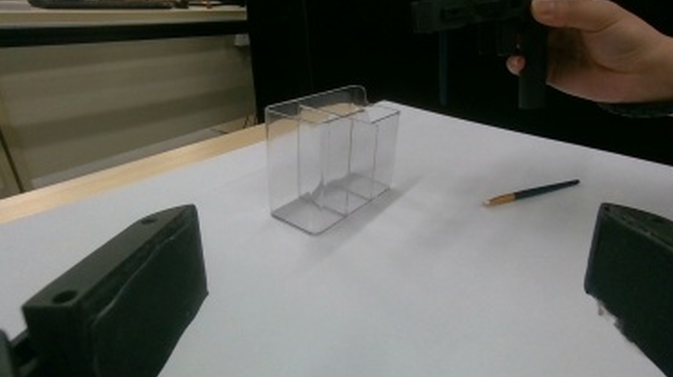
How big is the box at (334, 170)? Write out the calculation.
Physical size ≈ 12.8 cm
Edges: (330, 90), (337, 221)
Size in pixels = √((337 − 330)² + (221 − 90)²) = 131 px
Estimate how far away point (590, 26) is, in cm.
29.9
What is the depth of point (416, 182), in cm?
44.3
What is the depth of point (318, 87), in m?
1.57
